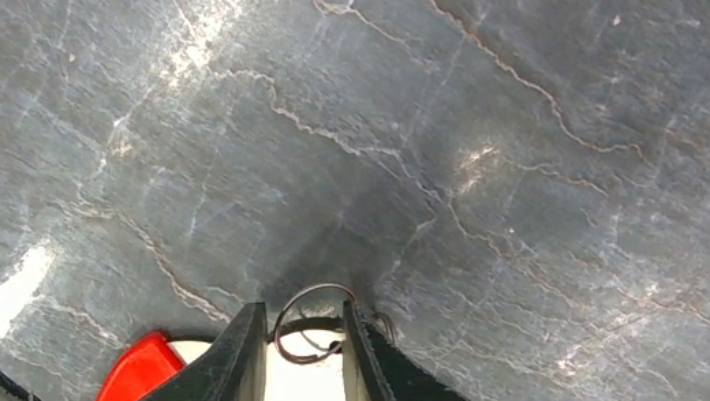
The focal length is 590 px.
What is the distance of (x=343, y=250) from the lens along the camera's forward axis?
0.485 ft

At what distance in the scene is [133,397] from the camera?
15.9cm

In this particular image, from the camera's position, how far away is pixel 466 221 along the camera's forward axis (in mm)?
144

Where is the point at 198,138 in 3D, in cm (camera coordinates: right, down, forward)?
(-3.8, -1.5, 14.0)

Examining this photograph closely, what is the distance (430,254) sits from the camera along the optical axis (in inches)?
5.79

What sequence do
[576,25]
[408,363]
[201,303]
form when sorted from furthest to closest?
1. [201,303]
2. [576,25]
3. [408,363]

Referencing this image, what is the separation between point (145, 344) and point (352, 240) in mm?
65

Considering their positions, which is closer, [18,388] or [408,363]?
[408,363]

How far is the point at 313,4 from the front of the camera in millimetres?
130

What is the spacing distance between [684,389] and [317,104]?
0.393ft

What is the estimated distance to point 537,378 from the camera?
0.156 m

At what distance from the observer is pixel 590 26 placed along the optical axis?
0.129 meters

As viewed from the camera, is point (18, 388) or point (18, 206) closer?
point (18, 206)

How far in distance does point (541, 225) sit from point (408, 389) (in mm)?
68

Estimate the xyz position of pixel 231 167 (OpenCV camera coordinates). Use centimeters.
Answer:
(-3.0, -0.8, 14.2)

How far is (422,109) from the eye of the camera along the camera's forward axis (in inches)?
5.35

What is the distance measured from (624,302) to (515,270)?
1.11 inches

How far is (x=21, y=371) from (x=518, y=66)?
0.160 meters

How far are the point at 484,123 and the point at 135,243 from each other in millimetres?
92

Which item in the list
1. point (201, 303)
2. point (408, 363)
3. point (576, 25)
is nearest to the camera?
point (408, 363)

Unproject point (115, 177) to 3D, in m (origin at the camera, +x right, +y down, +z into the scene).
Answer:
(-0.060, -0.006, 0.145)

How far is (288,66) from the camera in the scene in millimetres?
134
